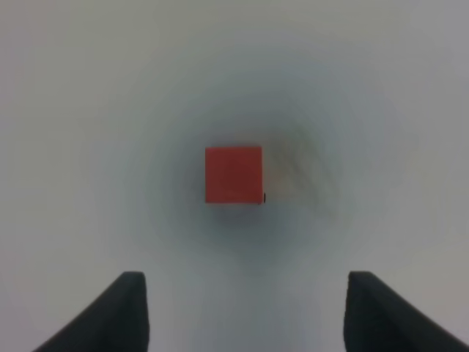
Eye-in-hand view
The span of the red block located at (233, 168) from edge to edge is 1.6 in.
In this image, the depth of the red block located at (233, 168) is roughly 12.5 in.
